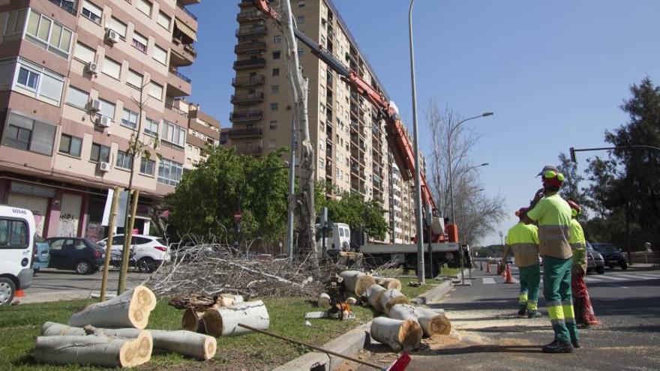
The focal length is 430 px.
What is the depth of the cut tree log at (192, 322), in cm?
503.1
